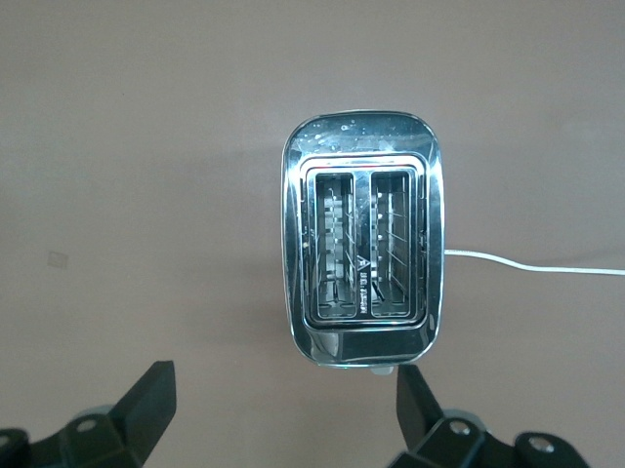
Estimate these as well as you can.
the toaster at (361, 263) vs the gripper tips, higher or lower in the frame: higher
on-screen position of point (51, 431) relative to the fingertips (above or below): below
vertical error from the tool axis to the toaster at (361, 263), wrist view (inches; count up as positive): +0.4
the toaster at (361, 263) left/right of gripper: right
